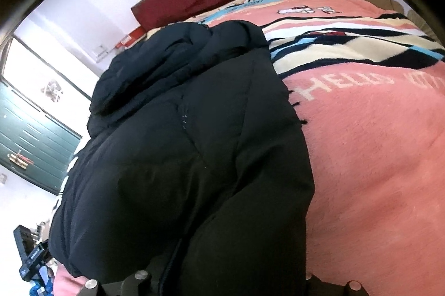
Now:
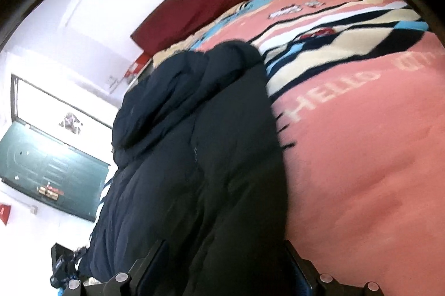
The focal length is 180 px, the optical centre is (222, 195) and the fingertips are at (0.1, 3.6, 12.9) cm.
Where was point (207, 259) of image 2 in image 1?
[208, 249]
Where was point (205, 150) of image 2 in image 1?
[198, 118]
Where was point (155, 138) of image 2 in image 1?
[137, 105]
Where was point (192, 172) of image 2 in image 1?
[179, 139]
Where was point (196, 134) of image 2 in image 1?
[186, 101]
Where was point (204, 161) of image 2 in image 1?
[195, 129]
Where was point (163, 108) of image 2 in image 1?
[152, 74]
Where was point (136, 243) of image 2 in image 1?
[103, 218]
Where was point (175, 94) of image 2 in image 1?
[169, 61]
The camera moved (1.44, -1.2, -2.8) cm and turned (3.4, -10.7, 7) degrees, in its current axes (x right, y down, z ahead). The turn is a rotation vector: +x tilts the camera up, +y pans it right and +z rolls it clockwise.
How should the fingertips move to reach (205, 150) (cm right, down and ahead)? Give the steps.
Match in image 1: (198, 118)
Lens distortion: too large to triangulate
Estimated depth ~ 17.6 cm
Right of the camera ~ -1.6 cm
Down from the camera ~ -4.6 cm
Offset = (right, down, depth) - fingertips = (-1.6, -4.6, 17.6) - (0.1, 3.6, 12.9) = (-1.7, -8.2, 4.7) cm
Would closing now pinch that exact spot? no
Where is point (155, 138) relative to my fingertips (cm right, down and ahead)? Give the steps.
Match in image 1: (137, 105)
Lens distortion: too large to triangulate
Estimated depth ~ 27.1 cm
Right of the camera ~ -11.0 cm
Down from the camera ~ -9.5 cm
Offset = (right, down, depth) - fingertips = (-11.0, -9.5, 27.1) - (0.1, 3.6, 12.9) = (-11.1, -13.1, 14.2) cm
Would closing now pinch that exact spot? no
